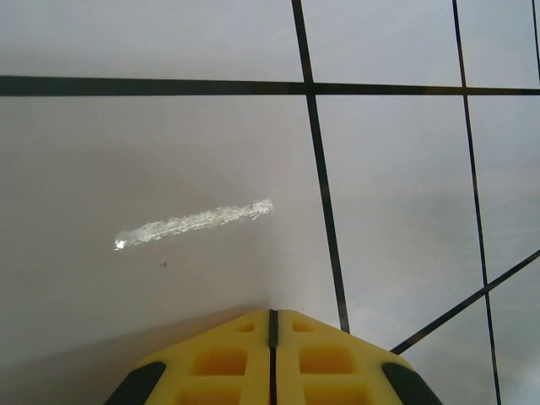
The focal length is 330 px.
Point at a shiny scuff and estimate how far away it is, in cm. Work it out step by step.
Pixel: (194, 224)
Opposite edges: (114, 241), (272, 205)
Size in the image = √((272 - 114)² + (241 - 205)²) = 162 px
Physical size ≈ 4.3 cm
Distance from the camera = focal length · physical size / size in the image = 330 · 4.3 / 162 = 8.8 cm
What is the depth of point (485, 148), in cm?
17.1
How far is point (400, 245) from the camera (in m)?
0.131
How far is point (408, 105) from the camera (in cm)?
13.6
